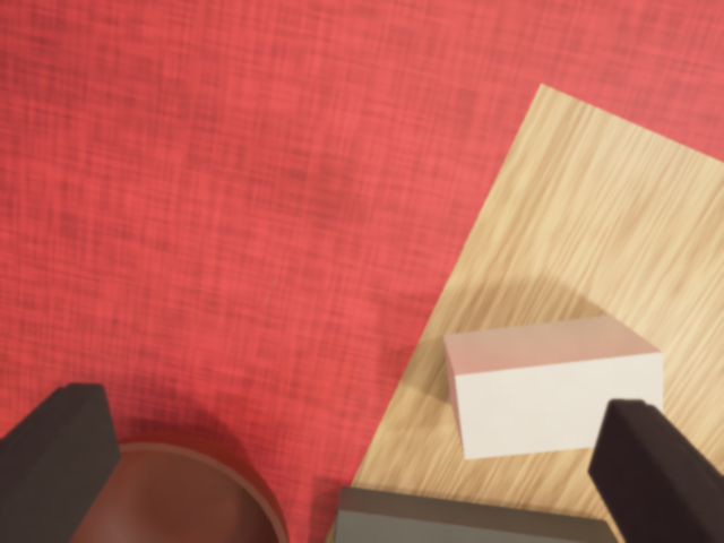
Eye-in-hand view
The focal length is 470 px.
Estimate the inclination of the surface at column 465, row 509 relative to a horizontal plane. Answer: approx. 90 deg
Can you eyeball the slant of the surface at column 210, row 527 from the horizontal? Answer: approx. 0 deg
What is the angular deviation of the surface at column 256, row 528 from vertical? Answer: approx. 59 deg
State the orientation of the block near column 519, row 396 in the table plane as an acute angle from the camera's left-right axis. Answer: approx. 9 deg
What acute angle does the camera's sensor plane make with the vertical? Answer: approx. 75 deg
